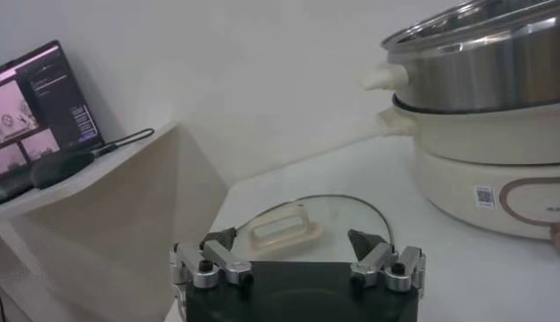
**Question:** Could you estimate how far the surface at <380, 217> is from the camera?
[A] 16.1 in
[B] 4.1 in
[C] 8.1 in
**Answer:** A

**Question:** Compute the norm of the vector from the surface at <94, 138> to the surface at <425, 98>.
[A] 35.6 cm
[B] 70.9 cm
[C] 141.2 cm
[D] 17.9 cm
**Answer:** B

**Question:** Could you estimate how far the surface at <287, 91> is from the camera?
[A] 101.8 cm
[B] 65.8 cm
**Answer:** B

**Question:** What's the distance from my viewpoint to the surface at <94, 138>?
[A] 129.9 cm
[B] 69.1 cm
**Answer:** B

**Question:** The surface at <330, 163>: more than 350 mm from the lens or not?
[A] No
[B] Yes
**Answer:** B

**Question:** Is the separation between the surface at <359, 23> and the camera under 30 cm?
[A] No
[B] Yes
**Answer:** A

